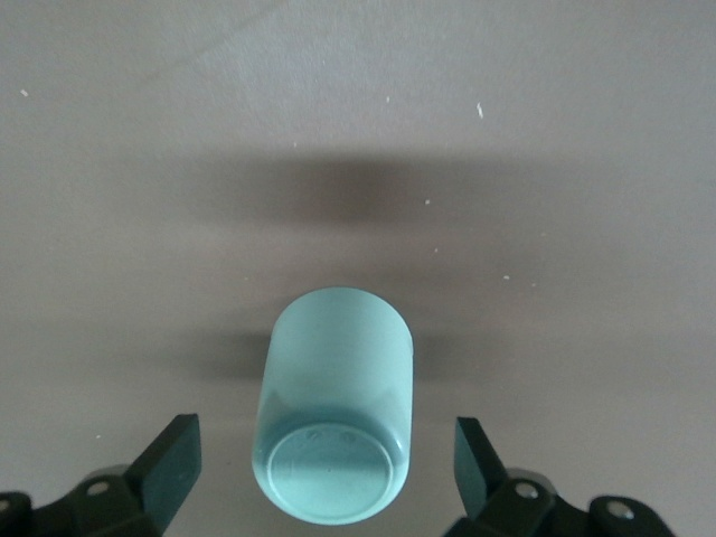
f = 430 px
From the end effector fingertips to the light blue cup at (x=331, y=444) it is 0.9 in.
